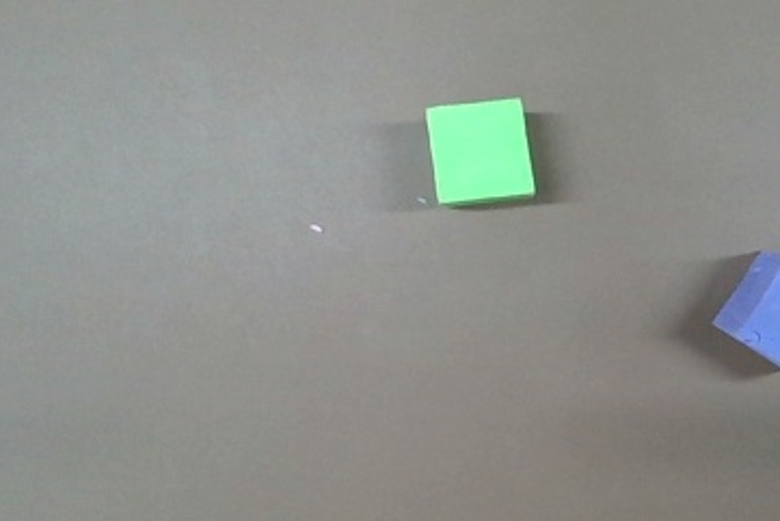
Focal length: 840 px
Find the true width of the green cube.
Roughly 2.3 inches
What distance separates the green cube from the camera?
Roughly 20.2 inches
